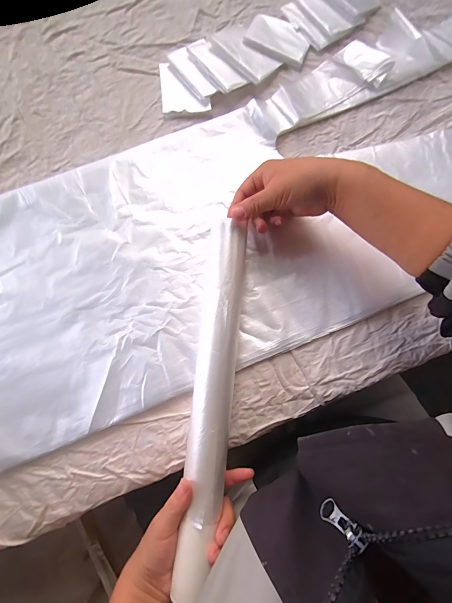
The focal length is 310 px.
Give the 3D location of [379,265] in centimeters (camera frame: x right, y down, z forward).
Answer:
(17.9, -4.0, 35.9)

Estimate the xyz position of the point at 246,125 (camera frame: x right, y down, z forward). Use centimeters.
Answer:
(2.6, -21.8, 40.7)

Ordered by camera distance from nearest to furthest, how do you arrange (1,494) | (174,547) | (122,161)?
(174,547) → (1,494) → (122,161)

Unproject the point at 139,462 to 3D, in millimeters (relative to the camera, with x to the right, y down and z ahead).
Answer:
(-92, 173, 330)

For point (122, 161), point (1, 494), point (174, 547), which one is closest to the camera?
point (174, 547)

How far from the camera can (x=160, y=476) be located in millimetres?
331

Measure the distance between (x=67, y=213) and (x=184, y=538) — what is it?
36.9cm

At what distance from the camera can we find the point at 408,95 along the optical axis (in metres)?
0.42

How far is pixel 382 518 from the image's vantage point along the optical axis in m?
0.13

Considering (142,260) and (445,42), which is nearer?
(142,260)

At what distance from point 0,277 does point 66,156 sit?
0.565ft

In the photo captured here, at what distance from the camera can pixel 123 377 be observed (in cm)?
34.1

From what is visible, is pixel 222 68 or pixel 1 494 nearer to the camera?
pixel 1 494

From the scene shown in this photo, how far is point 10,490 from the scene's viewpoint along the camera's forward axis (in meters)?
0.33

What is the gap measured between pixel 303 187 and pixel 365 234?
3.08 inches

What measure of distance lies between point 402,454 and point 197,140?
402 millimetres

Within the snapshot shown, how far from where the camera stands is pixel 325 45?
17.35 inches

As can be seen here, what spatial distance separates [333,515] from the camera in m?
0.15

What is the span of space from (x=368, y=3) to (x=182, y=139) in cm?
32.8

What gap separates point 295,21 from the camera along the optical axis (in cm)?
45.1

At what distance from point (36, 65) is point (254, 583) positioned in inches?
24.37

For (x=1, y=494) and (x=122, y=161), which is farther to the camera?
(x=122, y=161)

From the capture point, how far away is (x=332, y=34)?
1.437 ft
